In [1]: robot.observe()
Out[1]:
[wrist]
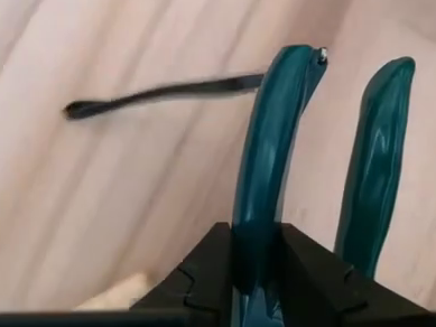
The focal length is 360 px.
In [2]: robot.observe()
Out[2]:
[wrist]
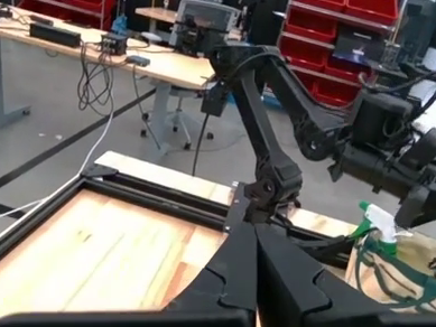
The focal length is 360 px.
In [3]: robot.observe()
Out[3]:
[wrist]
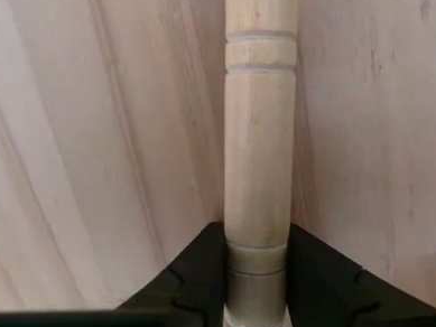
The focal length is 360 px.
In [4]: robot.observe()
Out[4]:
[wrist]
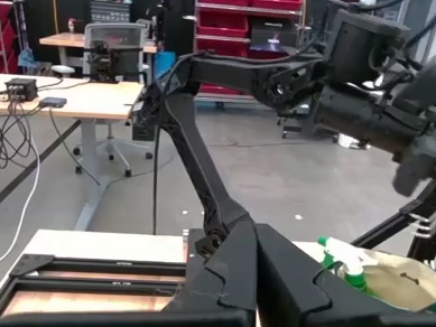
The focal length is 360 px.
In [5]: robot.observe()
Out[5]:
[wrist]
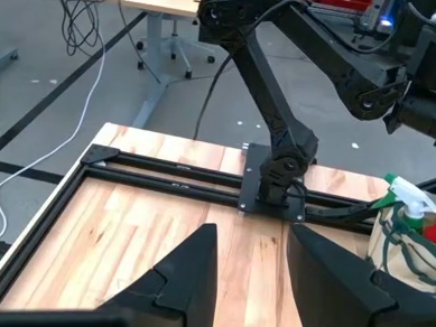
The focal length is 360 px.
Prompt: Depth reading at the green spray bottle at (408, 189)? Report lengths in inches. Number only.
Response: 21.2

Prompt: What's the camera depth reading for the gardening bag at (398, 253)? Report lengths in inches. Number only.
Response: 21.2

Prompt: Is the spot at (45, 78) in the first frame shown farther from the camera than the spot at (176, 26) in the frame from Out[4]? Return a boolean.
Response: False

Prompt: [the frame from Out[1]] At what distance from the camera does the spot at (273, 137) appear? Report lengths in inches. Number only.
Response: 3.7

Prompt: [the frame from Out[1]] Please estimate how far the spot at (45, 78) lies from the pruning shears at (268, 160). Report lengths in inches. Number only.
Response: 5.4

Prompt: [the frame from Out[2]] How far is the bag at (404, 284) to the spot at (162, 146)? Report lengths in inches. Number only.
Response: 94.1

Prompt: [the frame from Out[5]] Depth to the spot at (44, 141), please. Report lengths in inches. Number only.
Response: 82.4

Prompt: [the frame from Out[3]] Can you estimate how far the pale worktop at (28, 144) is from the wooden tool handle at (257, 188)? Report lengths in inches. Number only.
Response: 2.6

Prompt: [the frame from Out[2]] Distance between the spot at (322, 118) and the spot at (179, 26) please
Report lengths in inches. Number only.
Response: 85.3

